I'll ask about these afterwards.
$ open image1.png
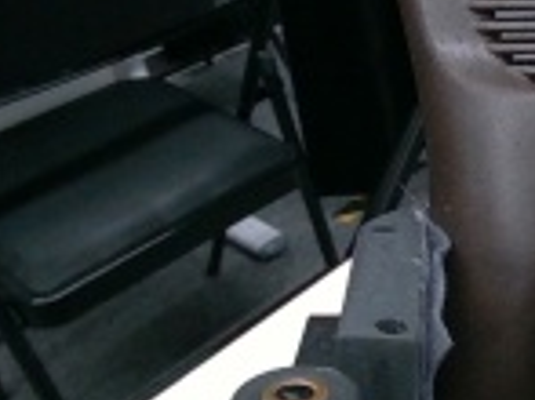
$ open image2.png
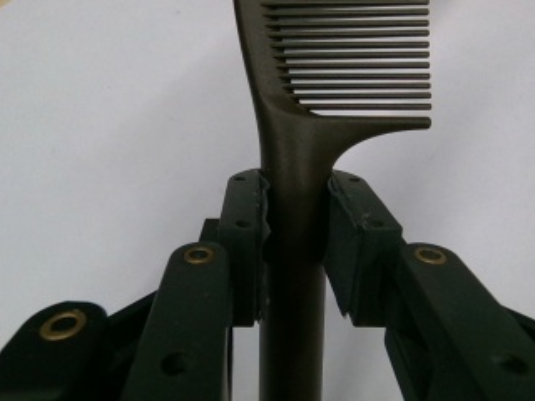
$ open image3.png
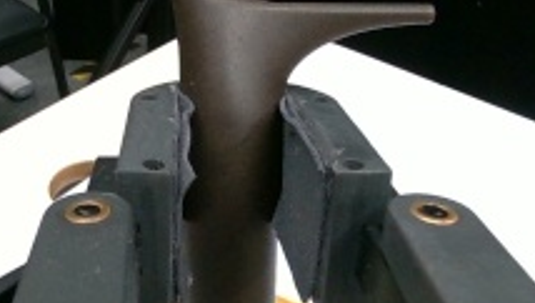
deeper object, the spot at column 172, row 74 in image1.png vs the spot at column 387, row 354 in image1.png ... the spot at column 172, row 74 in image1.png
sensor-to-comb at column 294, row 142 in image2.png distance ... 10 cm
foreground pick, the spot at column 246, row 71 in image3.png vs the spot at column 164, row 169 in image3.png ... the spot at column 164, row 169 in image3.png
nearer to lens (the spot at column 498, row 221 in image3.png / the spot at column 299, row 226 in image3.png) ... the spot at column 299, row 226 in image3.png
